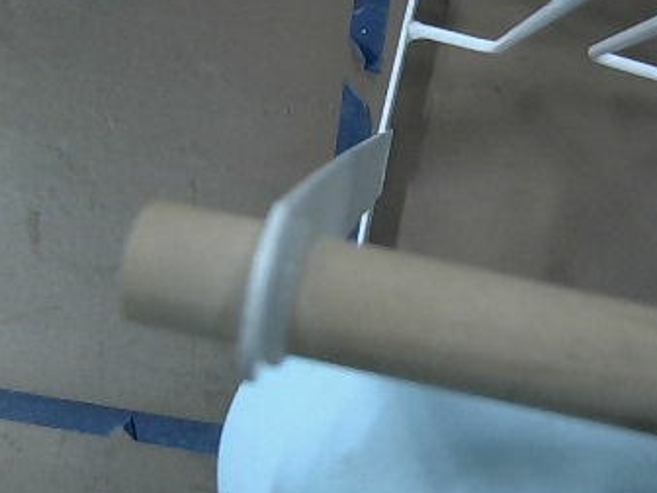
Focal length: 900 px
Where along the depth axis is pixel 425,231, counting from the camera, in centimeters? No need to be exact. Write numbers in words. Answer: twenty-seven centimetres
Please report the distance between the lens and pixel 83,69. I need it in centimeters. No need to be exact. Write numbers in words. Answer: twenty-seven centimetres
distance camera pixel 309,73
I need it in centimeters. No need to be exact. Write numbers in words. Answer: twenty-six centimetres
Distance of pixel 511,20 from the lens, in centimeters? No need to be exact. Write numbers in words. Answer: twenty-five centimetres
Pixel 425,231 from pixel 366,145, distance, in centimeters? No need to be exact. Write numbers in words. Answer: three centimetres
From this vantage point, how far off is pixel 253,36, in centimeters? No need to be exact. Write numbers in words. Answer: twenty-six centimetres
